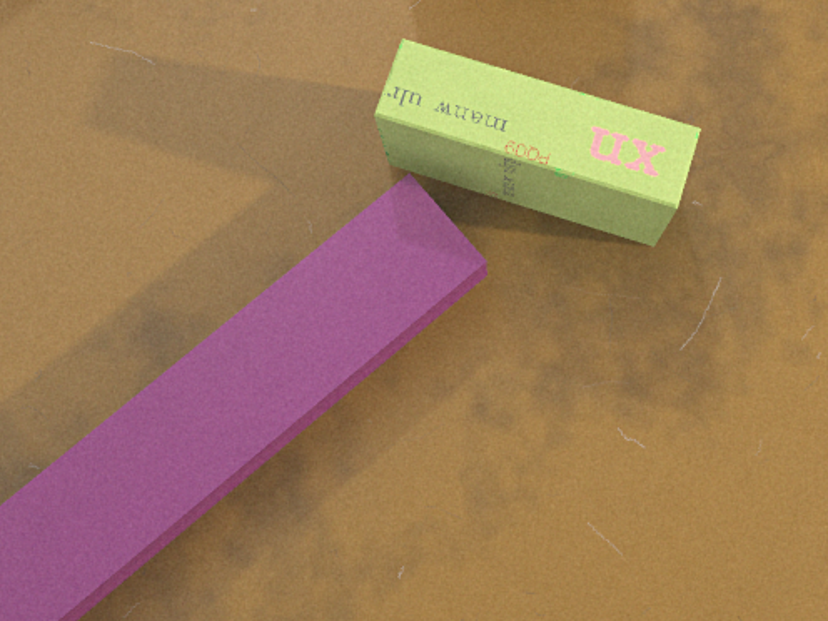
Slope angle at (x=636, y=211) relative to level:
90°
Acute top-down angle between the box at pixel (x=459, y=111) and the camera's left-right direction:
19°
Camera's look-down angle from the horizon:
80°
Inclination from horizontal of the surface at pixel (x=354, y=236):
0°
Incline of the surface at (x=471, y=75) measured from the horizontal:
0°
